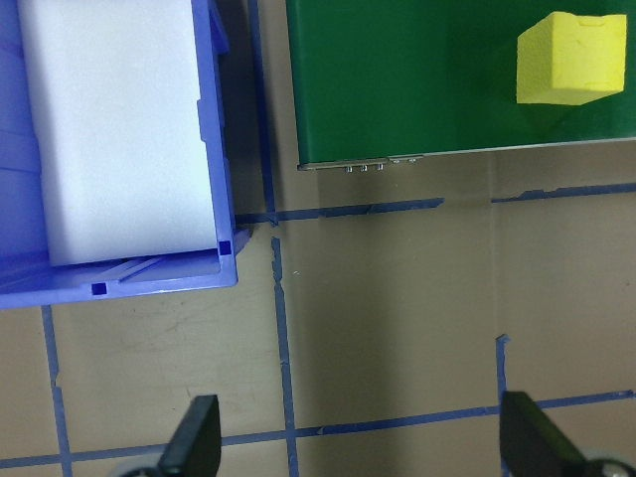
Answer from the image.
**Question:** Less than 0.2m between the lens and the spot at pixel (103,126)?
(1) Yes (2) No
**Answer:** 2

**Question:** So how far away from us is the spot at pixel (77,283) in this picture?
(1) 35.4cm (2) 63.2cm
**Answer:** 1

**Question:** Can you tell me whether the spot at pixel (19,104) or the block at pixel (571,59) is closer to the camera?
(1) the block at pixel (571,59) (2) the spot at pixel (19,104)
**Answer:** 1

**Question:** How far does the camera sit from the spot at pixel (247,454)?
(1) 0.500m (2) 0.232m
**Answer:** 1

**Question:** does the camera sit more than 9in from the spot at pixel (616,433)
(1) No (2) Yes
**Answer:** 2

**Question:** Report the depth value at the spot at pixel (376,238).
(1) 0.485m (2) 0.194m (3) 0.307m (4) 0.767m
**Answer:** 1

